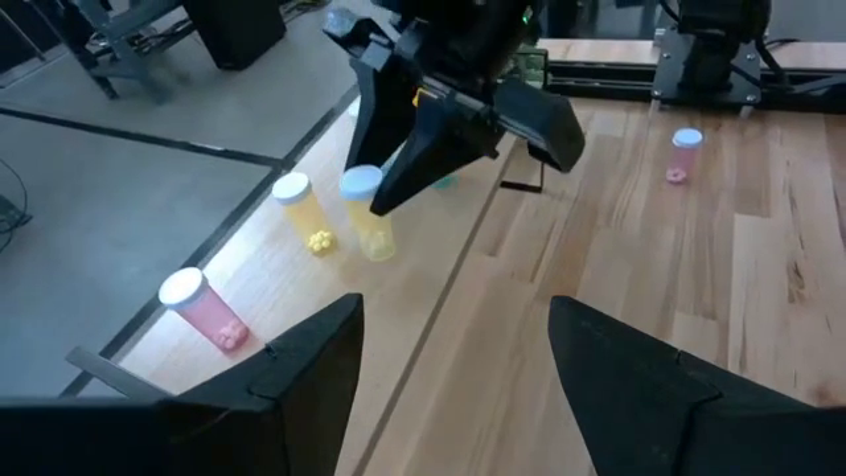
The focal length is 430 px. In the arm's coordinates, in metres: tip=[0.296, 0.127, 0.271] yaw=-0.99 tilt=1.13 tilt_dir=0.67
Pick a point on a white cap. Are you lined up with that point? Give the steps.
White cap: at (360, 187)
Spot straight below the gripper: below the image
Error right in the image ≈ -0.064 m
Error up in the image ≈ 0.145 m
Image right, in the arm's axes = (cos(yaw), sin(yaw)) = (cos(-0.99), sin(-0.99)) = (0.549, -0.836)
Image up, in the arm's axes = (-sin(yaw), cos(yaw)) = (0.836, 0.549)
Move = error right · image right + error up · image up = -0.064 · (0.549, -0.836) + 0.145 · (0.836, 0.549) = (0.086, 0.133) m
Goal = tip + move = (0.296, 0.127) + (0.086, 0.133) = (0.382, 0.260) m
Distance to move = √(0.086² + 0.133²) = 0.158 m
Lined up (within 0.02 m)? 0.158 ≥ 0.02, so no
